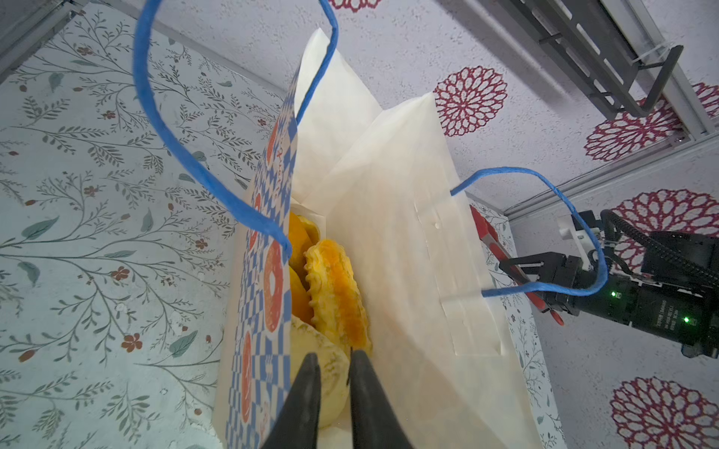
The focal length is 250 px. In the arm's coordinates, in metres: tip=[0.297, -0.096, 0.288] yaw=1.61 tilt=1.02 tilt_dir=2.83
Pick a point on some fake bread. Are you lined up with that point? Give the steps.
Fake bread: pixel (340, 321)
Going straight down, the gripper lands at: (231, 361)
Offset right in the image: about 0.092 m
Offset up in the image: about 0.034 m
Image right, in the arm's axes = (cos(yaw), sin(yaw)) = (cos(1.61), sin(1.61)) = (-0.039, 0.999)
Image up, in the arm's axes = (-sin(yaw), cos(yaw)) = (-0.999, -0.039)
Move = offset right * image right + offset up * image up = 0.092 * (-0.039, 0.999) + 0.034 * (-0.999, -0.039) = (-0.038, 0.091) m
New position = tip + move = (0.297, -0.096) + (-0.038, 0.091) = (0.259, -0.005) m
Length of the move = sqrt((-0.038)^2 + 0.091^2) = 0.099 m
Lined up (within 0.02 m)? 0.099 >= 0.02, so no
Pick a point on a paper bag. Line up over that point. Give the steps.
Paper bag: pixel (373, 180)
Going straight down, the gripper lands at: (231, 361)
Offset right in the image: about 0.104 m
Offset up in the image: about 0.177 m
Image right, in the arm's axes = (cos(yaw), sin(yaw)) = (cos(1.61), sin(1.61)) = (-0.039, 0.999)
Image up, in the arm's axes = (-sin(yaw), cos(yaw)) = (-0.999, -0.039)
Move = offset right * image right + offset up * image up = 0.104 * (-0.039, 0.999) + 0.177 * (-0.999, -0.039) = (-0.181, 0.097) m
New position = tip + move = (0.297, -0.096) + (-0.181, 0.097) = (0.116, 0.001) m
Length of the move = sqrt((-0.181)^2 + 0.097^2) = 0.205 m
Lined up before moving (within 0.02 m)? 0.205 >= 0.02, so no
